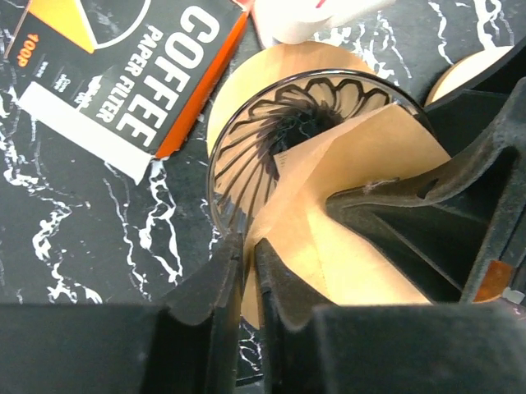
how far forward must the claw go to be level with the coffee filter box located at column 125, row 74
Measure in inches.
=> 6.3 inches.
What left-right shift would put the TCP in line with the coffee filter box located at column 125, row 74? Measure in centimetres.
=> Left by 9.4 centimetres.
